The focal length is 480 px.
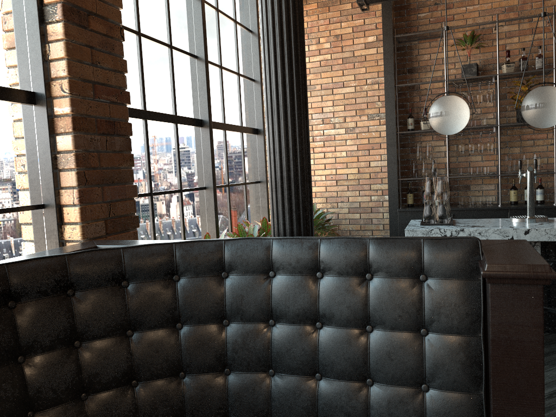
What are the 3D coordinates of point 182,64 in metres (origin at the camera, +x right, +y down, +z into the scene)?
(-0.74, -1.12, 3.74)

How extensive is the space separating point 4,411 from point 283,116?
4.89 feet

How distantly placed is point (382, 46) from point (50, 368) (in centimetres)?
535

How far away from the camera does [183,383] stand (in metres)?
1.73

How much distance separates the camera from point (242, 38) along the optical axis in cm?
485

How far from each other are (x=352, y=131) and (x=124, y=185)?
12.7ft

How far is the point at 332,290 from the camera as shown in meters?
1.66

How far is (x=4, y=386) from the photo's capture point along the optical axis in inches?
56.9

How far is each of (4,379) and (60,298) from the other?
0.28 meters

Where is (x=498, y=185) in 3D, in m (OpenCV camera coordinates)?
(2.70, -0.28, 5.91)

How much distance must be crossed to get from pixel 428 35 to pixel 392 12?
58 centimetres

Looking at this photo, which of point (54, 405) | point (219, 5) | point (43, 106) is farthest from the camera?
point (219, 5)

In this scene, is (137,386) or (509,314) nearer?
(509,314)

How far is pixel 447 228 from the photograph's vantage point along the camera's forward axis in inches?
156

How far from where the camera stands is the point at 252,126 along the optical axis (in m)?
5.05

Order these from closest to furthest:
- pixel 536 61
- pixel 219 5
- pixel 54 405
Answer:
pixel 54 405 → pixel 219 5 → pixel 536 61

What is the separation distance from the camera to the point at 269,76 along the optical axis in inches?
84.7

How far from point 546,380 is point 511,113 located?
3.66 meters

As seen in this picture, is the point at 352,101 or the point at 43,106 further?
the point at 352,101

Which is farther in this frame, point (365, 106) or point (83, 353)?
point (365, 106)

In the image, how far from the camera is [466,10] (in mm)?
5861

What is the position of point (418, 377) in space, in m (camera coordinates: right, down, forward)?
(0.45, 0.54, 1.54)

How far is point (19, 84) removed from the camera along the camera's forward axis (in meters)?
2.32
